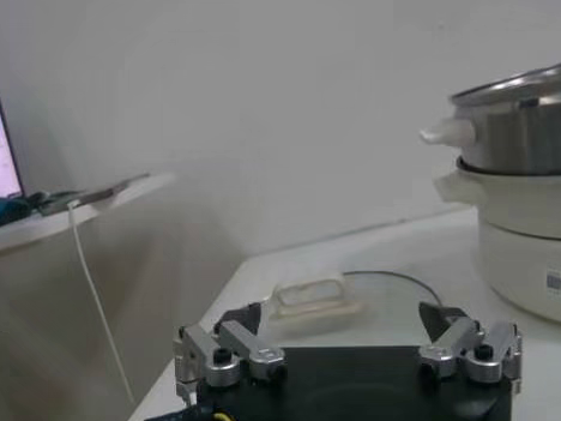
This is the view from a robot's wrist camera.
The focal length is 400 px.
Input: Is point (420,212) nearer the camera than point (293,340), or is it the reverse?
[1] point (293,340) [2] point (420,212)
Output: [1]
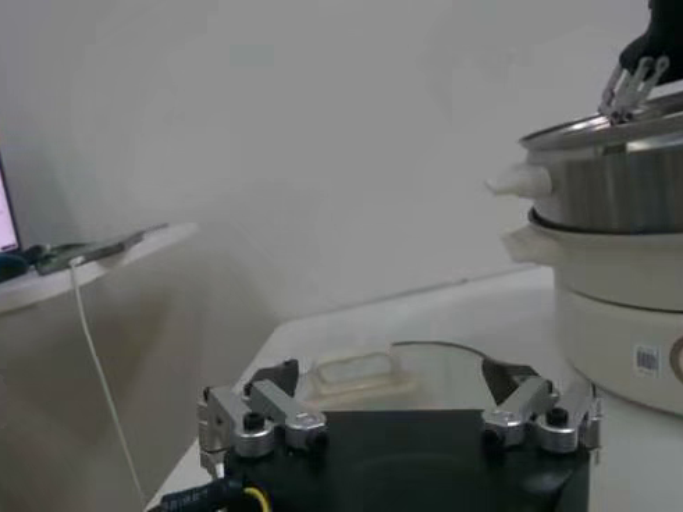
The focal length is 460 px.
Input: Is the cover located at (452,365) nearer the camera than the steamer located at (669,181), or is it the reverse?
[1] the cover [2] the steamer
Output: [2]
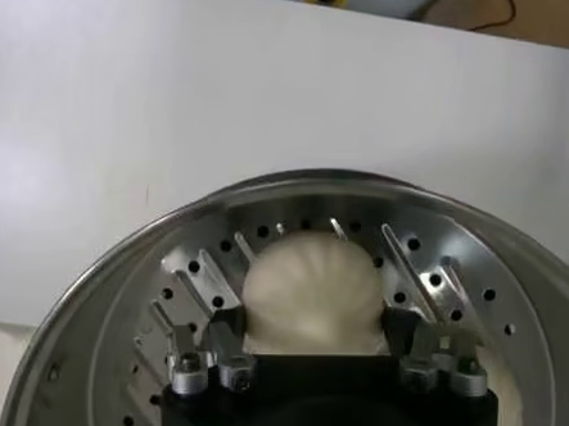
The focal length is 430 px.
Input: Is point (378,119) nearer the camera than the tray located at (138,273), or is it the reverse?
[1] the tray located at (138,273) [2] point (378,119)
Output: [1]
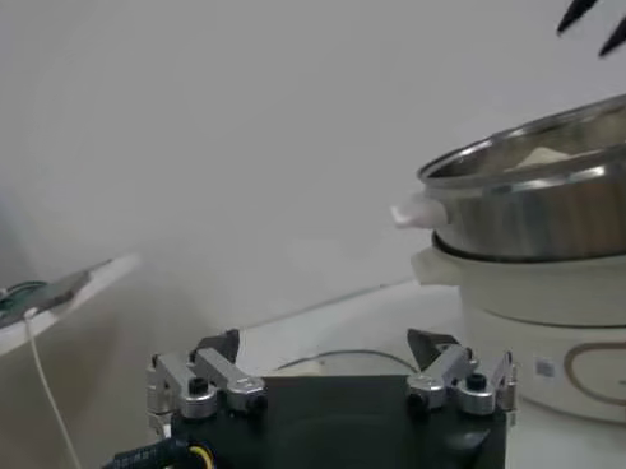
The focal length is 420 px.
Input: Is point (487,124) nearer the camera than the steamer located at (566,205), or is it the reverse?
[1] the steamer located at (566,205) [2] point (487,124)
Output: [1]
